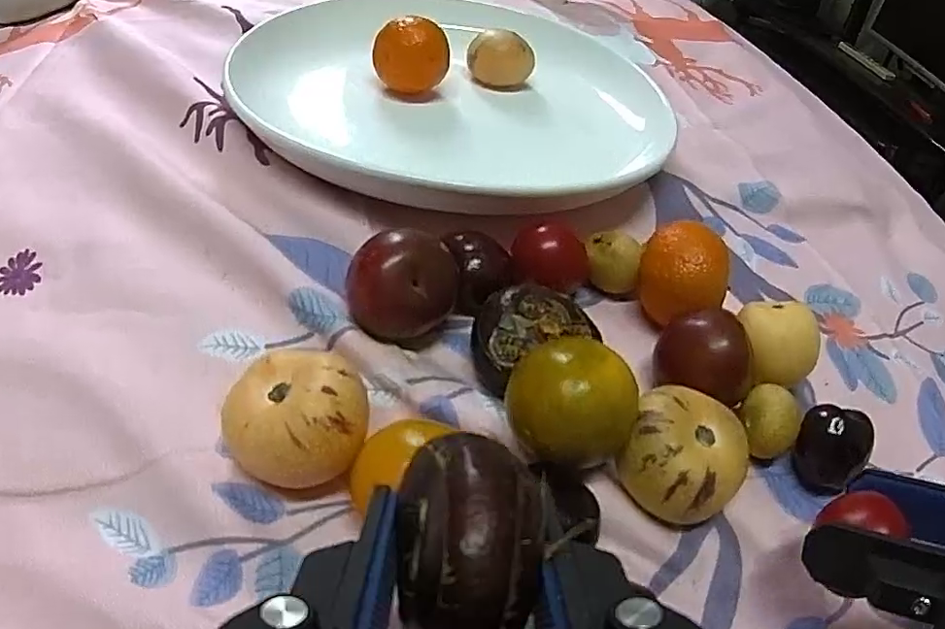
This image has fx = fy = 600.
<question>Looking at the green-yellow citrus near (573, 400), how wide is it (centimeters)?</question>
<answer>3.8</answer>
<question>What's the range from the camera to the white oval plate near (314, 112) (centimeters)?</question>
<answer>30.2</answer>
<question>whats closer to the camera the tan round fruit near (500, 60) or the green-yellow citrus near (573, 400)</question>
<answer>green-yellow citrus</answer>
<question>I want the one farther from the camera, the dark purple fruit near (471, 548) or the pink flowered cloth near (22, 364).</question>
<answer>pink flowered cloth</answer>
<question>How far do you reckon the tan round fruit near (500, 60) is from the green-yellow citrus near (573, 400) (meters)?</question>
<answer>0.256</answer>
